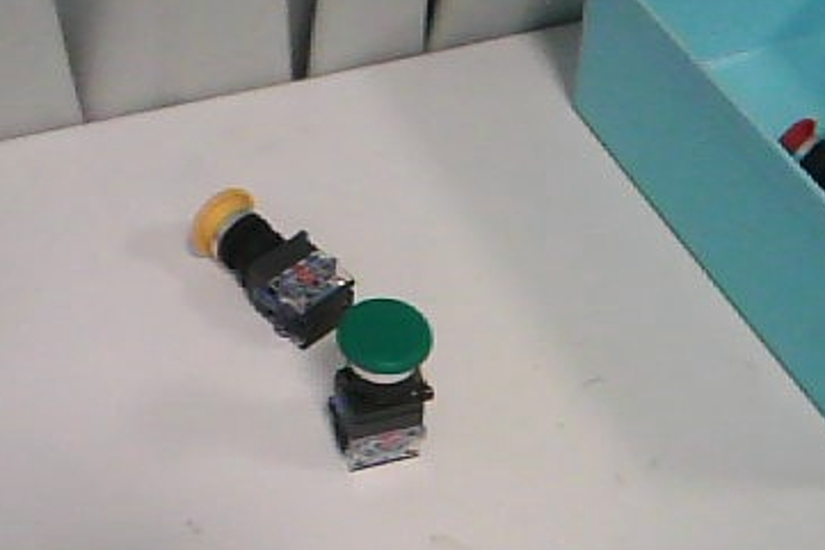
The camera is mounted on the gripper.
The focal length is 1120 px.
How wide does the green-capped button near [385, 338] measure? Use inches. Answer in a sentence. The green-capped button near [385, 338] has a width of 1.4 inches.
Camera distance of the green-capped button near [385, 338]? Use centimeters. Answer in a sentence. The green-capped button near [385, 338] lies at roughly 44.1 centimeters from the camera.
